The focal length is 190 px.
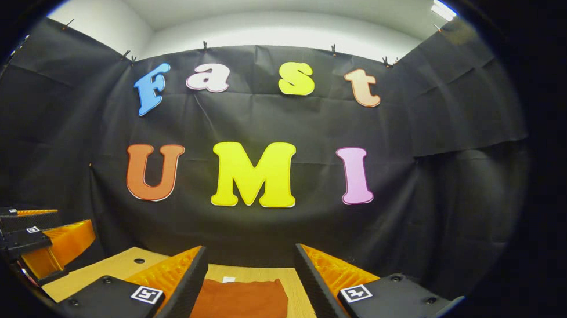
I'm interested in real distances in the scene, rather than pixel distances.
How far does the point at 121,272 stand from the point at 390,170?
1.29 meters

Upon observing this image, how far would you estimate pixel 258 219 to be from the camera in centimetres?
65.5

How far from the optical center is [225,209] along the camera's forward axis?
0.64m

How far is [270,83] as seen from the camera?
799mm

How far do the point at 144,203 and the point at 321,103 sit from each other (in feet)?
3.01

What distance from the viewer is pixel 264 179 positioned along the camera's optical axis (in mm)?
697

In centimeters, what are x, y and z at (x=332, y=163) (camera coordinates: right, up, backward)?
(20.5, -1.8, -76.5)

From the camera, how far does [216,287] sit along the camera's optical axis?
1.597ft

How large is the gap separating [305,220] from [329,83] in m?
0.74

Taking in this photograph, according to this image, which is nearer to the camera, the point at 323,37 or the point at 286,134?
the point at 286,134

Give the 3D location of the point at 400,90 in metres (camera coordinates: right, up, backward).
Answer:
(0.768, 0.492, -0.947)

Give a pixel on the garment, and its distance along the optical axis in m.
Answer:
(241, 308), 0.377 m

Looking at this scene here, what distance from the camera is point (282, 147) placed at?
0.74 m

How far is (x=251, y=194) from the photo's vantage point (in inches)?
26.59

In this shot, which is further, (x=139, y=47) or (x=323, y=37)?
(x=323, y=37)

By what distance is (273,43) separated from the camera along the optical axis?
87.8cm

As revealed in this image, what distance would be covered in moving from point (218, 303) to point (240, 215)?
1.254 ft

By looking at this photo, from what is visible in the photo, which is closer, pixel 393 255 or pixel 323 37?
pixel 393 255
